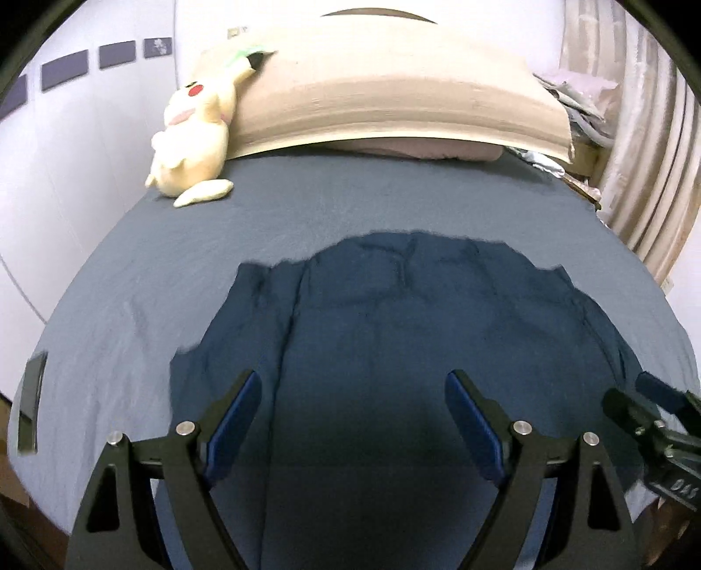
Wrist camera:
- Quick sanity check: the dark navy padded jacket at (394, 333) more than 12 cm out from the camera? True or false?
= True.
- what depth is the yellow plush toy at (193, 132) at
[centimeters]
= 36.2
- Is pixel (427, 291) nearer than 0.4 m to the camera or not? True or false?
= True.
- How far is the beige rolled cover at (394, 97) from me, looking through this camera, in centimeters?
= 46.2
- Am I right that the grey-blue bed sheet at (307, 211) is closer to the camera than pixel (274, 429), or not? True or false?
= False.
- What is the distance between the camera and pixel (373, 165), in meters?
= 0.552
